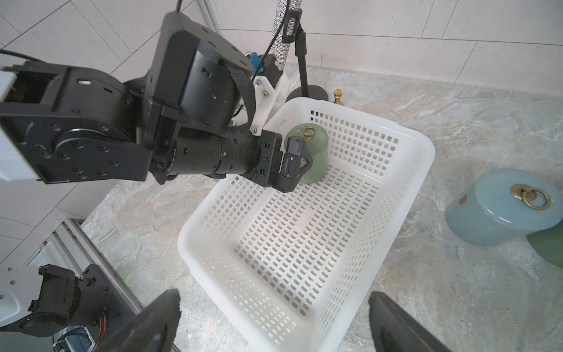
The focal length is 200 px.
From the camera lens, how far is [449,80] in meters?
0.455

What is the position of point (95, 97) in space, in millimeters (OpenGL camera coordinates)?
(-135, 61, -149)

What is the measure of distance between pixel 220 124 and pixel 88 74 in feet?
0.355

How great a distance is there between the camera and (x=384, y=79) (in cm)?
50.8

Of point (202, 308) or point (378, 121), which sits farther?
point (202, 308)

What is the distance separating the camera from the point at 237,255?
1.278ft

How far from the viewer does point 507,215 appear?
239 millimetres

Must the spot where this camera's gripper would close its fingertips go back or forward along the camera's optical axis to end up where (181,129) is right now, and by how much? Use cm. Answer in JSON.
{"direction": "forward", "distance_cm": 7.8}

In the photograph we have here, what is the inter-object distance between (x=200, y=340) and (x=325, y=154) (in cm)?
37.5

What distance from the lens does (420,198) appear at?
0.356m

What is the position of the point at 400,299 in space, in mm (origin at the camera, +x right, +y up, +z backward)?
(192, -163, -299)

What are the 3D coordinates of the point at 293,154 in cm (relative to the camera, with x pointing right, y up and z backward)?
(2.5, 3.5, -24.8)

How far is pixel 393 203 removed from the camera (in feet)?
0.954

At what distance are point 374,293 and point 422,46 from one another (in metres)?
0.566

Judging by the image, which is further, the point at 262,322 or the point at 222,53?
the point at 262,322

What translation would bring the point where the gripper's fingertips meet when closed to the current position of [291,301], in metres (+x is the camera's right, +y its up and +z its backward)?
(0.029, -0.131, -0.235)

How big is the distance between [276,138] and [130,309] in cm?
43.0

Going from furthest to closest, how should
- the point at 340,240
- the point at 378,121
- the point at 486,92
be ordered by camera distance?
the point at 486,92 → the point at 340,240 → the point at 378,121

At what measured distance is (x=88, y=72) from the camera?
0.522 feet

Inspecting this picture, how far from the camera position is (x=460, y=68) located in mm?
437

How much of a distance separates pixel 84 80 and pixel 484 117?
2.029 feet

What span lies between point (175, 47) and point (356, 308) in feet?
0.946

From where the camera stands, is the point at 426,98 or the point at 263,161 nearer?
the point at 263,161

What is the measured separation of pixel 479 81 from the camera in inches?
17.04

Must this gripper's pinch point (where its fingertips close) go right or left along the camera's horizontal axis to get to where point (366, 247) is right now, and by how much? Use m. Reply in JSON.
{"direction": "right", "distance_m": 0.132}

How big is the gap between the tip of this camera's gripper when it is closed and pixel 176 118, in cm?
14.2

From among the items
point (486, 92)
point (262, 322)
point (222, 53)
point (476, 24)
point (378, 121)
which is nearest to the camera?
point (222, 53)
